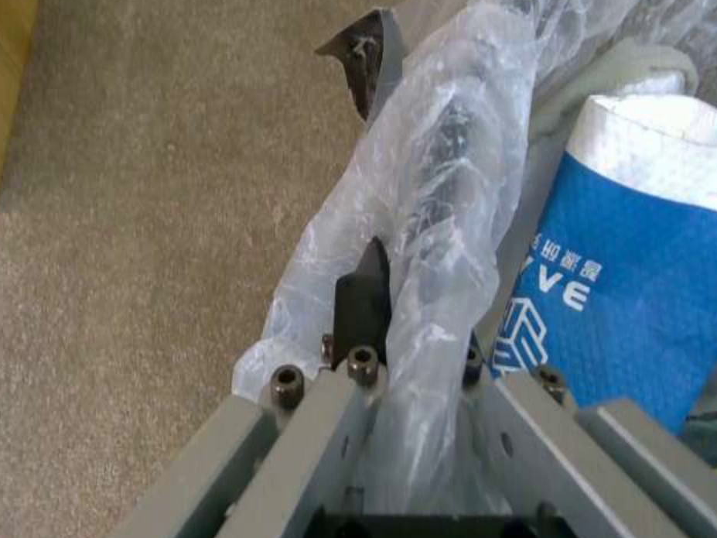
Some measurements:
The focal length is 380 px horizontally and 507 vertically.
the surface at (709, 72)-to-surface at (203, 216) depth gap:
0.242 m
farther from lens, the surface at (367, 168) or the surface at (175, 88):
The surface at (175, 88)
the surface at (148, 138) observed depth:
0.389 m
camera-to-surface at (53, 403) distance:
0.328 m
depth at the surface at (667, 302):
0.134 m
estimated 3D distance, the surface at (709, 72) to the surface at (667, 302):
0.071 m
